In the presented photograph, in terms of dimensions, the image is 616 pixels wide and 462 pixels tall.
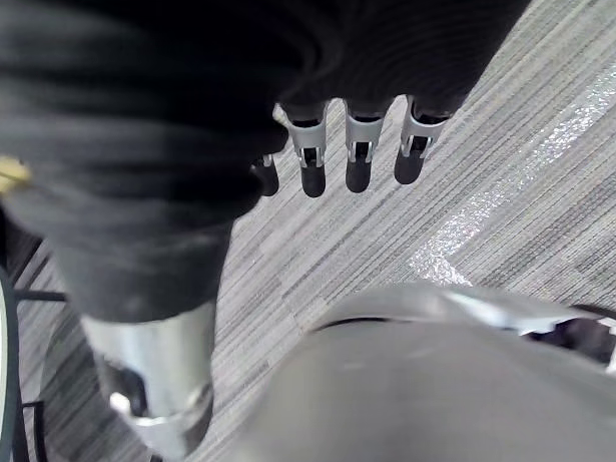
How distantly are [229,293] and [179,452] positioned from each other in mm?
765

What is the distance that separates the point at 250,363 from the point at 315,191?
0.642 metres

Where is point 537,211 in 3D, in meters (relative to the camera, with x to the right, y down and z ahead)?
(0.413, -0.034, 0.554)

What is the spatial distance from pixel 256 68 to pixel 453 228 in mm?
625

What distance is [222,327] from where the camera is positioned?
788mm

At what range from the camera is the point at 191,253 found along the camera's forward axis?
0.213 feet

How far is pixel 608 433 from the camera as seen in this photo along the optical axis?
0.358ft

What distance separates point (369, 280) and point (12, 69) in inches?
25.36

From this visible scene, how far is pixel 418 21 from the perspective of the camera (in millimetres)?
70

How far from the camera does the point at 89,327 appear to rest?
0.066 meters

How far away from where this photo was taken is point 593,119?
55.5cm

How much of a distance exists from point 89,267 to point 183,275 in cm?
1.8

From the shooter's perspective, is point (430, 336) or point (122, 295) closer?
point (122, 295)

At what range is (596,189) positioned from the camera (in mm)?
526

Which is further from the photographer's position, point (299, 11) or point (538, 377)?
point (538, 377)

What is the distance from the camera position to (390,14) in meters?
0.069

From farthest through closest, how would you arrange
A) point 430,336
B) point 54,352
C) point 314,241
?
point 54,352 → point 314,241 → point 430,336

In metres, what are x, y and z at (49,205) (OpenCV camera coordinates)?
(-0.047, -0.005, 0.055)

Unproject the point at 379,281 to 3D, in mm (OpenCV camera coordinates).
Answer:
(150, 106, 640)

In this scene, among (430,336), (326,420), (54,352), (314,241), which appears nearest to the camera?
(326,420)

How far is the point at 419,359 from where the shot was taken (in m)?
0.154

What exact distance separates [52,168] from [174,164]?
0.020 meters

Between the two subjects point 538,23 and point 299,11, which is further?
point 538,23
